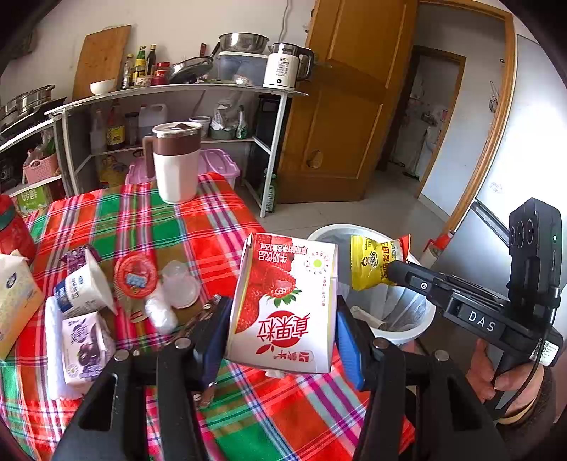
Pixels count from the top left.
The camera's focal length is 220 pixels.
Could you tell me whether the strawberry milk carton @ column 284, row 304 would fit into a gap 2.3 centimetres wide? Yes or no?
no
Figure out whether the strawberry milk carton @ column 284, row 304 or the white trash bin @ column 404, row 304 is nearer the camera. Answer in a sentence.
The strawberry milk carton is nearer.
